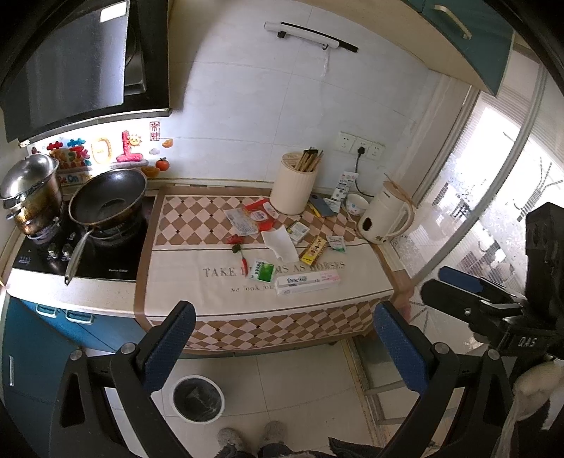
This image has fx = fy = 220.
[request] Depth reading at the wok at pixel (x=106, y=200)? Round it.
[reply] 23 inches.
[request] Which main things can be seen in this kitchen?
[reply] In view are a pan, a lidded pot, a stove, a holder with utensils, a kettle, several small packets on a checked mat, a wall socket and a bin on the floor.
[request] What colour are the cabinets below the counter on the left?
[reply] The cabinets below the counter are blue.
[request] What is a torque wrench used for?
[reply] A torque wrench is used to tighten a bolt or nut to a set amount of turning force.
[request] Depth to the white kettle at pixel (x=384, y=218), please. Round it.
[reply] 31 inches.
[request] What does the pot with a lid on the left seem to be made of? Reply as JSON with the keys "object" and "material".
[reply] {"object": "pot with a lid", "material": "metal"}
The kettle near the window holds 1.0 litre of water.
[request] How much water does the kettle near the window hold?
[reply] 1.0 litre
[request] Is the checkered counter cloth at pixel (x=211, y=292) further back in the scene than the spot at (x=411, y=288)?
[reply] No.
